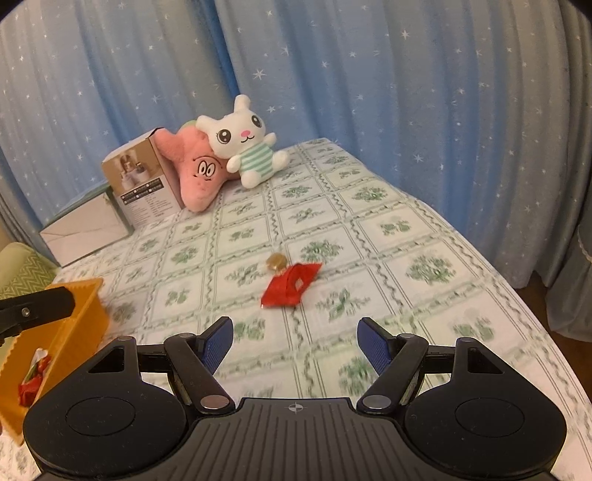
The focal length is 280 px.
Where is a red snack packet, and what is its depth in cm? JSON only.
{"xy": [291, 285], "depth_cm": 28.5}
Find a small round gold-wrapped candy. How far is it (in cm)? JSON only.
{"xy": [276, 261], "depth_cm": 34.1}
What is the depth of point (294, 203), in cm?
45.0
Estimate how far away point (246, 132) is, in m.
0.492
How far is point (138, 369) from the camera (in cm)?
6.6
